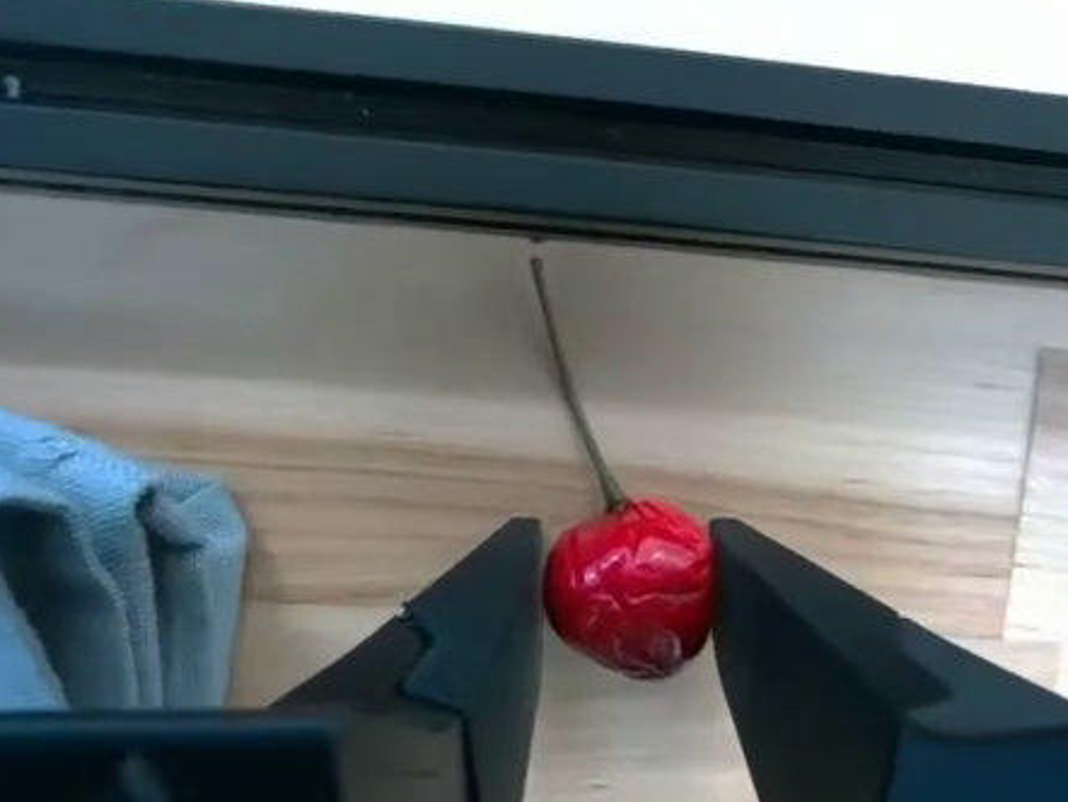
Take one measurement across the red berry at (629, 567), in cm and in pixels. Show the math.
True size ~ 2.1 cm
Edge pixels: (629, 503), (629, 675)
Size in the image = 675 - 503 = 172 px
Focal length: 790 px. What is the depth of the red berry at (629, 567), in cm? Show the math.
Depth = focal length * true size / size in the image = 790 * 2.1 / 172 = 9.6 cm
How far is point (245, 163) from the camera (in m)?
0.085
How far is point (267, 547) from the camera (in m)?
0.107
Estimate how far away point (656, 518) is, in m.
0.099
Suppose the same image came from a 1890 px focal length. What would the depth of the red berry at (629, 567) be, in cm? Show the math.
Depth = focal length * true size / size in the image = 1890 * 2.1 / 172 = 23.1 cm
